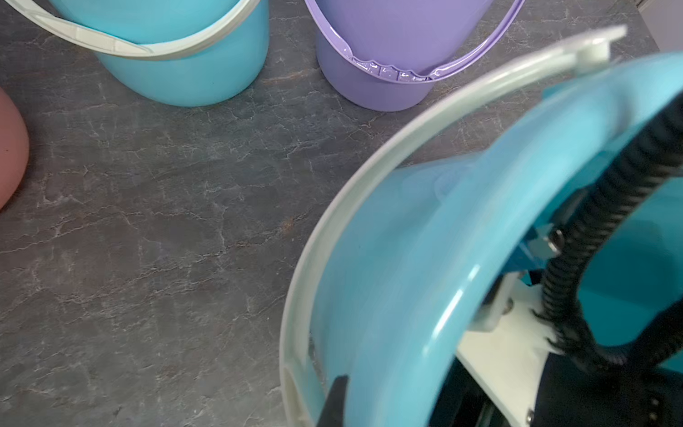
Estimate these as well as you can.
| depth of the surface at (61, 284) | 27.7 cm |
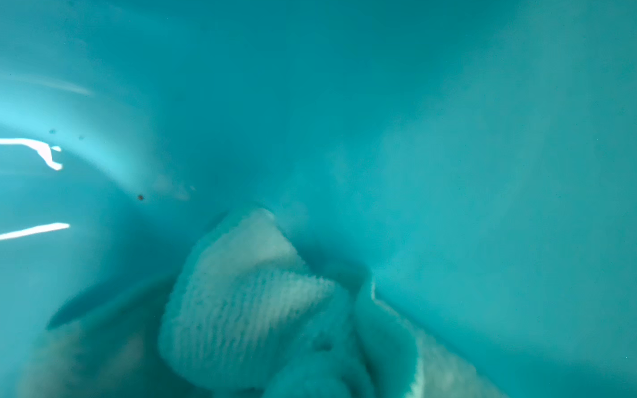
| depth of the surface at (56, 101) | 7.9 cm |
